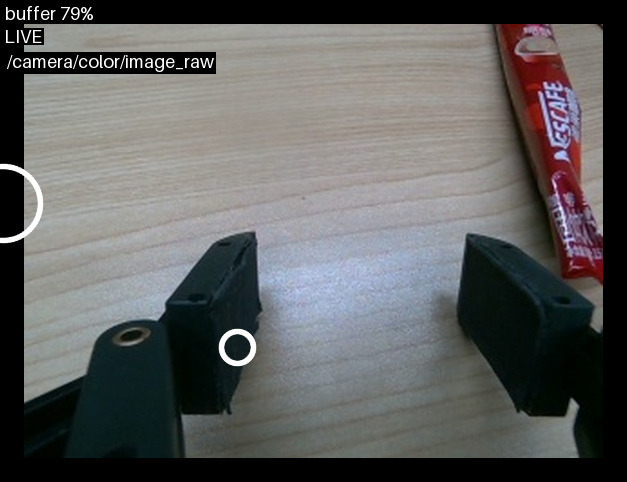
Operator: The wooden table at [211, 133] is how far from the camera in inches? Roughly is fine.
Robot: 6
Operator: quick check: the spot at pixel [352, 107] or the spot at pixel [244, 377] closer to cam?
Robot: spot at pixel [244, 377]
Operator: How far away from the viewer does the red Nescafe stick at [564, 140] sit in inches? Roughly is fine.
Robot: 5
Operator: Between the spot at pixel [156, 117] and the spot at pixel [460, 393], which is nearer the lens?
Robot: spot at pixel [460, 393]
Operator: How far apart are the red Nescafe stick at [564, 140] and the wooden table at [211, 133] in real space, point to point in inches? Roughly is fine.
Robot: 5
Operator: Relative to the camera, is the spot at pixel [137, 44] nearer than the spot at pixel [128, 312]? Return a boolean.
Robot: False
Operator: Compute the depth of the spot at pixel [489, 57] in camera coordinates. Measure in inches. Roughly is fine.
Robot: 6
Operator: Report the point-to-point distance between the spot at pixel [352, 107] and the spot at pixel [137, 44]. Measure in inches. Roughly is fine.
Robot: 4
